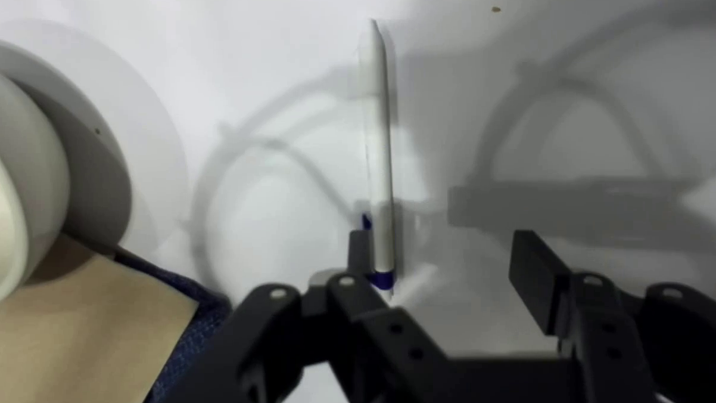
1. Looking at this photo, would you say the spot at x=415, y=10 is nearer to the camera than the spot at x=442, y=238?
yes
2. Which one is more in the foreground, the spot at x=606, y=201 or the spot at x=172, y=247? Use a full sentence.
Between the spot at x=606, y=201 and the spot at x=172, y=247, the one that comes first in depth is the spot at x=606, y=201.
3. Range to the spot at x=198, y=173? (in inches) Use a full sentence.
The distance between the lens and the spot at x=198, y=173 is 9.0 inches.
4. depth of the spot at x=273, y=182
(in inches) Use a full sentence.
From the lens, the spot at x=273, y=182 is about 8.9 inches away.
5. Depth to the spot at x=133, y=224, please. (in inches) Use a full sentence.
Looking through the camera, the spot at x=133, y=224 is about 9.8 inches away.
